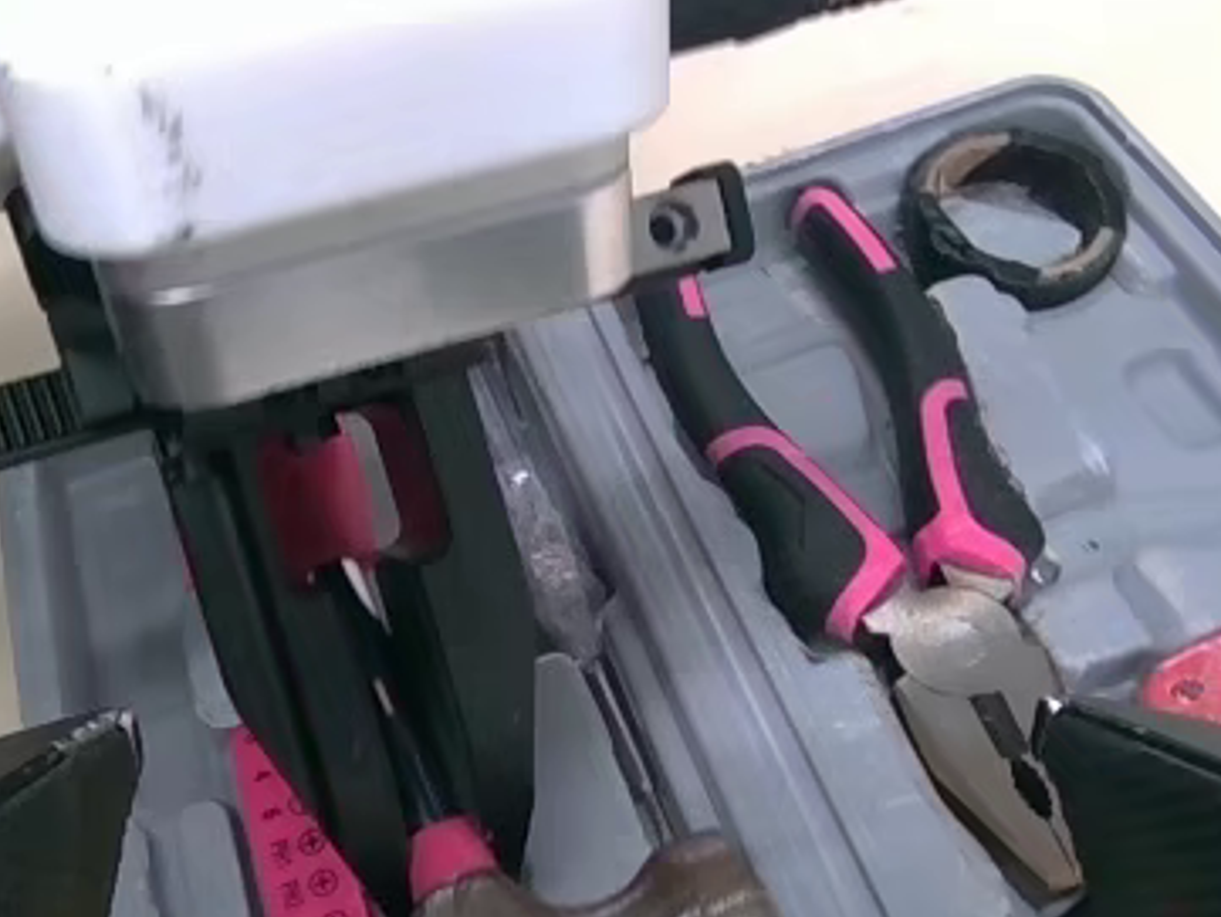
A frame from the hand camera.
Suppose the black tape roll gets bumped rightward in the photo. Does that move it toward the centre?
Answer:
no
If the camera panned left, would the black tape roll's distance from the centre of the view grow?
Answer:
yes
